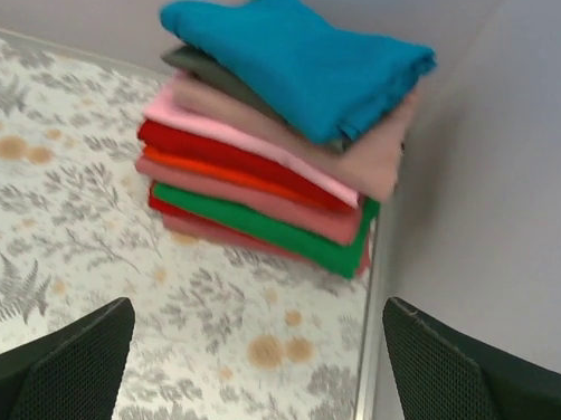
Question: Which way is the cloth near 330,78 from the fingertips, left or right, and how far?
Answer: 6.1 cm right, approximately.

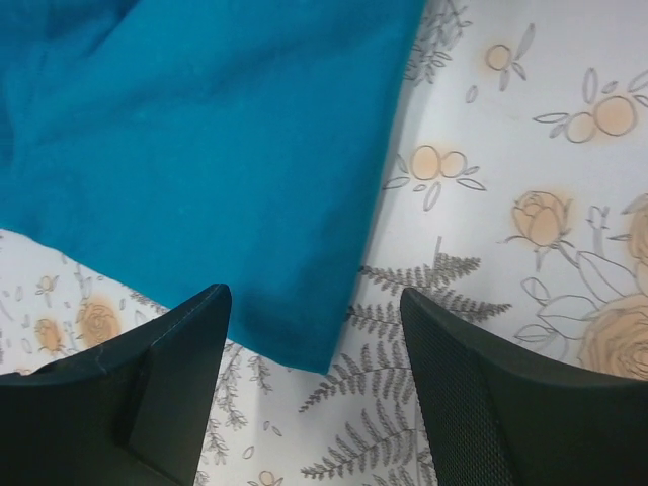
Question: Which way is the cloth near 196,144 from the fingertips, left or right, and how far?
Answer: 4.8 cm left, approximately.

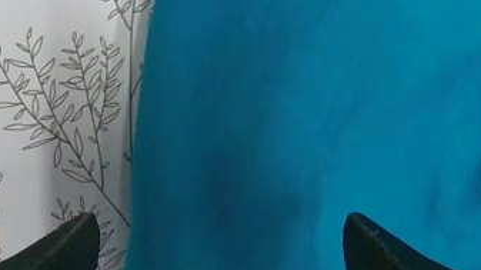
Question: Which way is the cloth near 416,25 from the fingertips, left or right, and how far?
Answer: 5.9 cm right, approximately.

